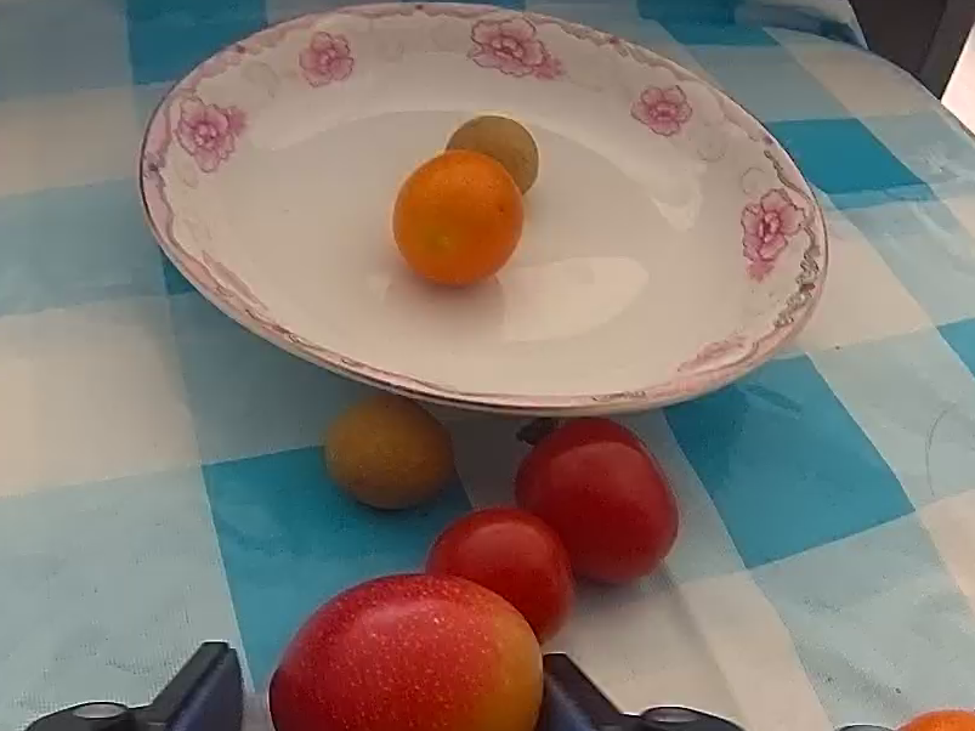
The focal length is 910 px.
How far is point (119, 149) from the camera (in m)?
0.27
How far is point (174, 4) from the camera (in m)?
0.31
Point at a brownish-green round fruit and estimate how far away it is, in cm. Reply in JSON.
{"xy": [500, 139], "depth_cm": 24.0}
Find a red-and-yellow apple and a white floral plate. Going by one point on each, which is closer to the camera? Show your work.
Red-and-yellow apple: at (406, 697), depth ≈ 12.4 cm
White floral plate: at (669, 259), depth ≈ 24.5 cm
Comparison: 12.4 < 24.5
Answer: red-and-yellow apple
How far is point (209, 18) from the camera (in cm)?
31.7
